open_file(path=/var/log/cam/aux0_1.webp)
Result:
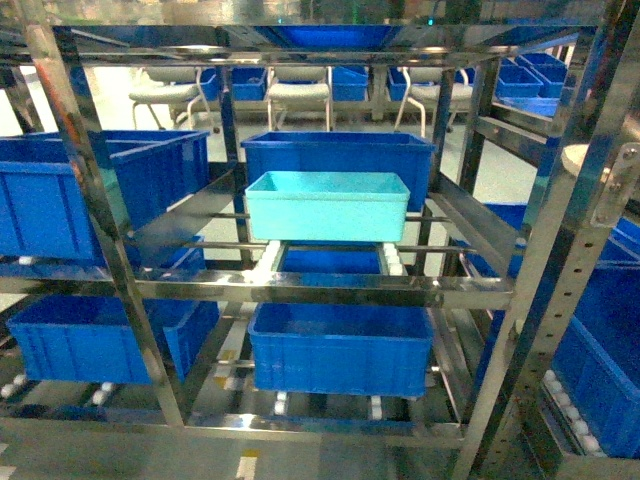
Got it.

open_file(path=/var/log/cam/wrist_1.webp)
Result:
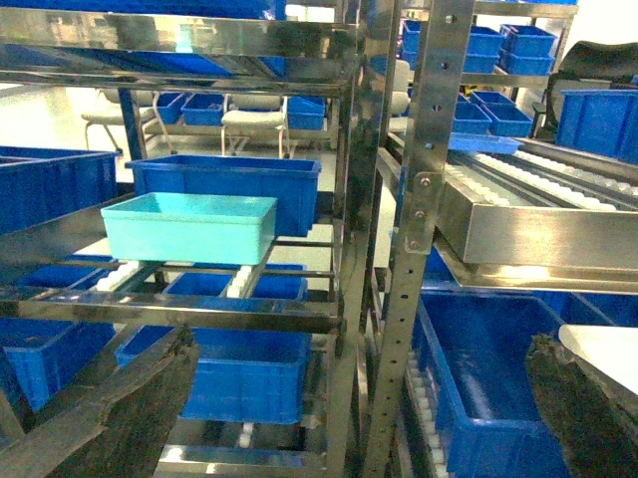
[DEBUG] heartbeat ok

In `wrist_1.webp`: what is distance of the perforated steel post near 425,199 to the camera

568 mm.

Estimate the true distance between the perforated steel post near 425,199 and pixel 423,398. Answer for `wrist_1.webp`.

610 mm.

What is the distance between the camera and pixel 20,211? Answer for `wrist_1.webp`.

911 mm.

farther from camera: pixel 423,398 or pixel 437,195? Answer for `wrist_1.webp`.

Pixel 423,398.

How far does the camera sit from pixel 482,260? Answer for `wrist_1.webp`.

455 mm.

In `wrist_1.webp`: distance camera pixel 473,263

456 mm.

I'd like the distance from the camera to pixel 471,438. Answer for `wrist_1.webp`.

681 mm.

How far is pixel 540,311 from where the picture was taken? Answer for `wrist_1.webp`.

1094 mm.

